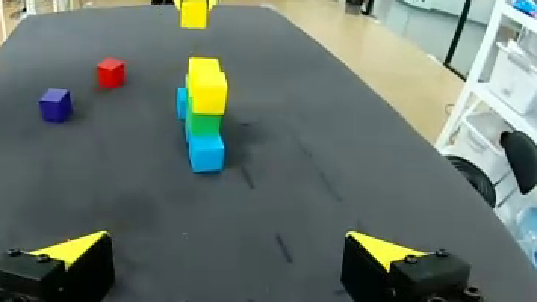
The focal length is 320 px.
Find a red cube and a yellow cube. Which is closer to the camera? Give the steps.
Red cube: at (111, 74), depth ≈ 41.7 cm
Yellow cube: at (207, 83), depth ≈ 29.0 cm
Comparison: 29.0 < 41.7
Closer: yellow cube
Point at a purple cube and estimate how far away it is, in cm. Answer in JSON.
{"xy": [56, 101], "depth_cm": 33.7}
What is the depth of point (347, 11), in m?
4.053
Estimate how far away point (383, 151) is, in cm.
38.4
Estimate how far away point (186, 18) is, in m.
0.366
